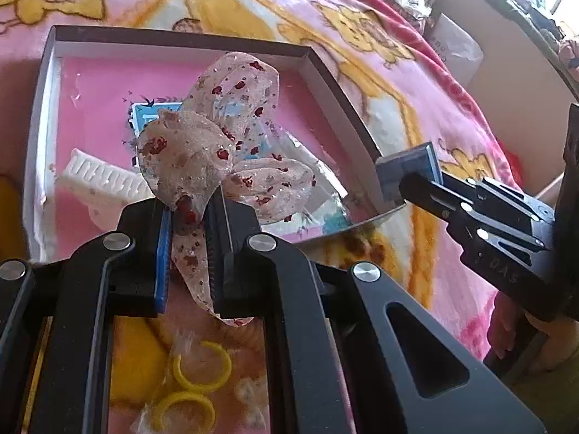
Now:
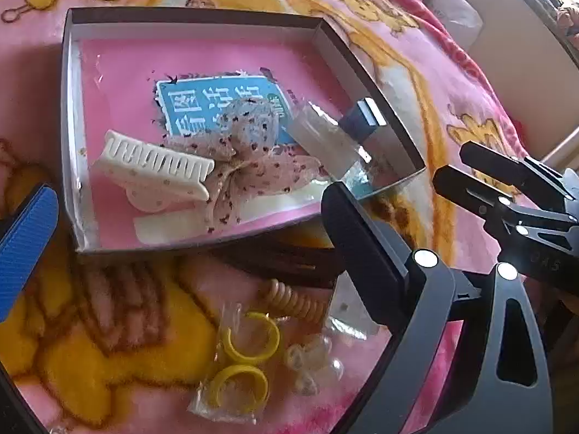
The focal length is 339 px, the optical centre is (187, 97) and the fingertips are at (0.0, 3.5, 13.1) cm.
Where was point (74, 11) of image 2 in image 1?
[58, 29]
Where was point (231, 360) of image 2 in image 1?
[179, 385]
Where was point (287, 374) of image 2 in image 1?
[237, 406]
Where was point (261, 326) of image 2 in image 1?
[213, 356]
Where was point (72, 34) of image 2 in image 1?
[55, 51]
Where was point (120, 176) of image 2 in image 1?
[82, 194]
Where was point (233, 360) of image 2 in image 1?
[181, 386]
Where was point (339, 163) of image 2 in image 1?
[312, 196]
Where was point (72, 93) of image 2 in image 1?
[48, 109]
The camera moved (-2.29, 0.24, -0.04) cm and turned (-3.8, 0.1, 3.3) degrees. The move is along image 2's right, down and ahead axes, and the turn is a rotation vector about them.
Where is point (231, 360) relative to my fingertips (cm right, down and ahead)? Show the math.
Same point in image 1: (179, 385)
Lens distortion: too large to triangulate
Depth by eye ≈ 16.2 cm
Right of the camera ≈ 2.8 cm
Down from the camera ≈ 16.3 cm
Offset = (right, down, depth) − fingertips = (2.8, 16.3, 16.2) − (0.0, 3.5, 13.1) = (2.8, 12.8, 3.1) cm
Would closing now pinch that exact spot? no
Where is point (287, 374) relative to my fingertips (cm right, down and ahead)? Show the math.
Same point in image 1: (237, 406)
Lens distortion: too large to triangulate
Depth by eye ≈ 15.7 cm
Right of the camera ≈ 6.5 cm
Down from the camera ≈ 18.0 cm
Offset = (right, down, depth) − fingertips = (6.5, 18.0, 15.7) − (0.0, 3.5, 13.1) = (6.5, 14.5, 2.6) cm
Would closing now pinch that exact spot? no
